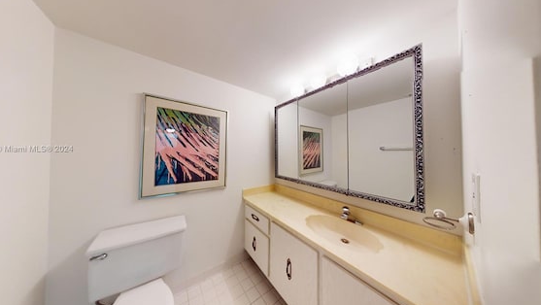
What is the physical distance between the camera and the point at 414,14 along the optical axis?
942 mm

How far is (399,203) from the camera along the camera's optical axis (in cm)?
104

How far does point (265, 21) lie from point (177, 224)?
4.83ft

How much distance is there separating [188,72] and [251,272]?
1.92 metres

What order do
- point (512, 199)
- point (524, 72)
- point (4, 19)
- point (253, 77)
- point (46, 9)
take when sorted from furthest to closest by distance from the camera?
point (253, 77)
point (46, 9)
point (4, 19)
point (512, 199)
point (524, 72)

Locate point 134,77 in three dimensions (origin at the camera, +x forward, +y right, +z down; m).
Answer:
(1.13, -1.00, -0.55)

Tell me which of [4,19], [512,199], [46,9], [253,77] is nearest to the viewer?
[512,199]

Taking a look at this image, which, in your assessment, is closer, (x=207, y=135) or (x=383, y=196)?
(x=383, y=196)

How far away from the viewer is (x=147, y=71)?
3.86 feet

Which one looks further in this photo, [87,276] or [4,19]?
[87,276]

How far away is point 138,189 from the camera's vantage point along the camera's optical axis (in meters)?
1.15

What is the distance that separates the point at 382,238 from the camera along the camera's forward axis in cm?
104

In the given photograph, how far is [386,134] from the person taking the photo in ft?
3.70

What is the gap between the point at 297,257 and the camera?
3.53 ft

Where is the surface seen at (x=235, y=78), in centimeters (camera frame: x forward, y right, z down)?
(153, -35, -70)

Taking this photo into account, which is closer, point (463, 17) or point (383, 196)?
point (463, 17)

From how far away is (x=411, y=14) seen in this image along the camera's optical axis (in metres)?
0.94

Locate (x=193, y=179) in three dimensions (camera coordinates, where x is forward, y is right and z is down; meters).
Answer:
(1.38, -0.68, 0.22)

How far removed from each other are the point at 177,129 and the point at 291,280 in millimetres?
1358

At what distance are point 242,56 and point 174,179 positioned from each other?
109 cm

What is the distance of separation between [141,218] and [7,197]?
63 cm

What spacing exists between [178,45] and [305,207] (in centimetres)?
158

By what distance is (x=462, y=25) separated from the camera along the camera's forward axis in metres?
0.79
